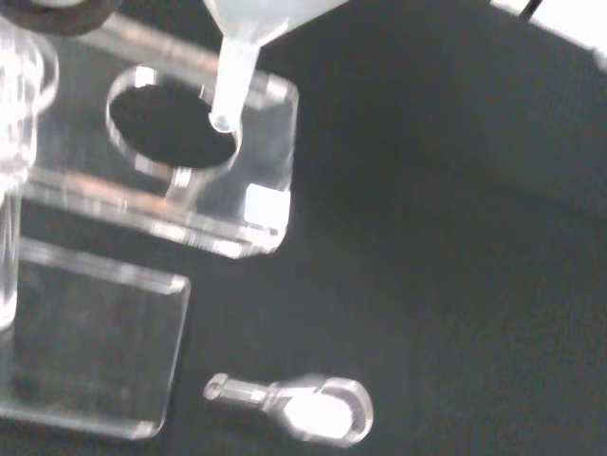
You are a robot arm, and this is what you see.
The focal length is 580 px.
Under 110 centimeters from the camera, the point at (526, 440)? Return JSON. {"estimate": true}
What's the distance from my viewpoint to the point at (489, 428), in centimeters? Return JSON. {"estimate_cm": 41.9}
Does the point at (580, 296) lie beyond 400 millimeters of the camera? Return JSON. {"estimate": true}
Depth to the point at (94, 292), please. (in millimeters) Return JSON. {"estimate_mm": 349}
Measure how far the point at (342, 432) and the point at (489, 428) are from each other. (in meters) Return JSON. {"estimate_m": 0.122}
